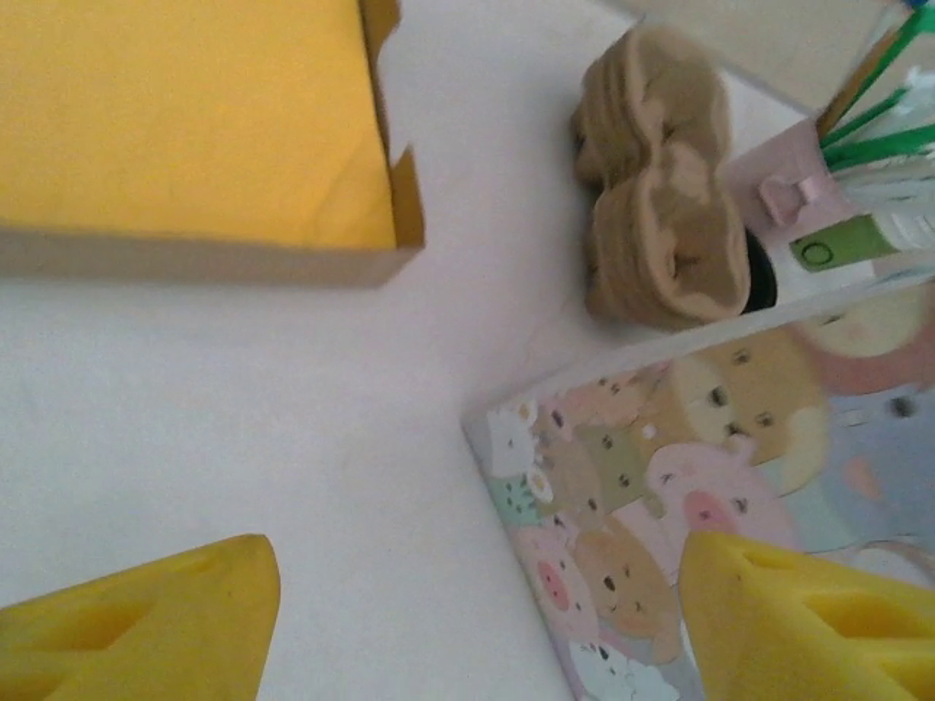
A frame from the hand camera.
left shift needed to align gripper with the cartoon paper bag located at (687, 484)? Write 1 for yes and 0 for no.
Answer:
0
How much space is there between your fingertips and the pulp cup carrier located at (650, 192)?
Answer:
35.3 cm.
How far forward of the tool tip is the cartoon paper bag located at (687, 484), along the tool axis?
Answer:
10.2 cm.
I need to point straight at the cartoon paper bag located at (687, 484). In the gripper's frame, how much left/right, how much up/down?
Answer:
Right: 7.9 cm; down: 6.5 cm.
